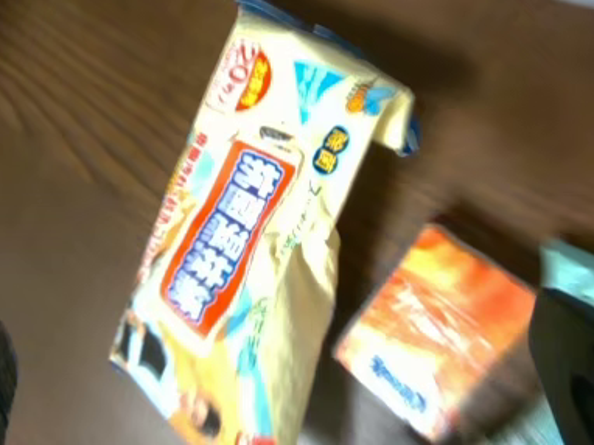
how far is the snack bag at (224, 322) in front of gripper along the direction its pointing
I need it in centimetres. 9 centimeters in the pointing direction.
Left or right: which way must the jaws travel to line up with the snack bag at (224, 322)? My answer: left.
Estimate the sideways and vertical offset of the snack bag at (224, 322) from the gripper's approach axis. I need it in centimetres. Shift 1 centimeter to the left and 8 centimeters down.
